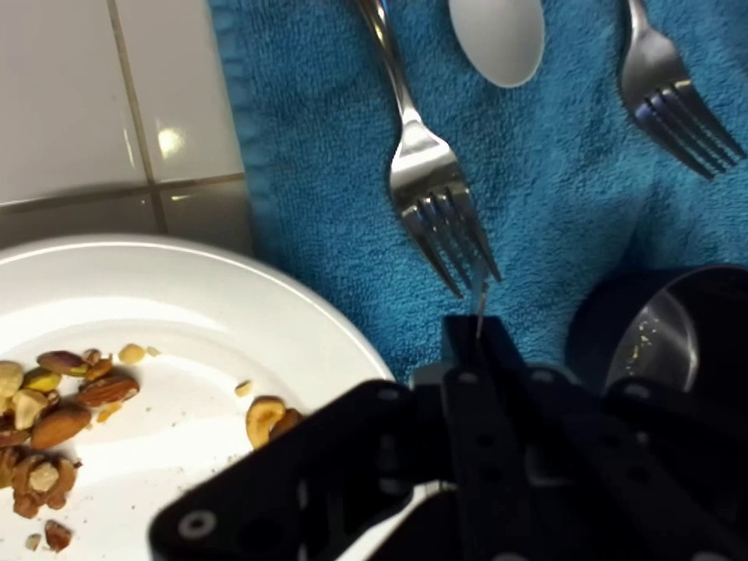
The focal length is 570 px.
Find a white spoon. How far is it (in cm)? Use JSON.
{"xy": [505, 40], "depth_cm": 21.0}
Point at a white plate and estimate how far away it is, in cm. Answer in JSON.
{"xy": [126, 269], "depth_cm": 18.9}
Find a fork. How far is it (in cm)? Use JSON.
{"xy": [430, 174], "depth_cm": 21.9}
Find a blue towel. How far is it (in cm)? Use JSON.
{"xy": [329, 156], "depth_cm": 20.8}
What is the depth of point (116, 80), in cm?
19.7
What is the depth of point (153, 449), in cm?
21.1
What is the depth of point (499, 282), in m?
0.215
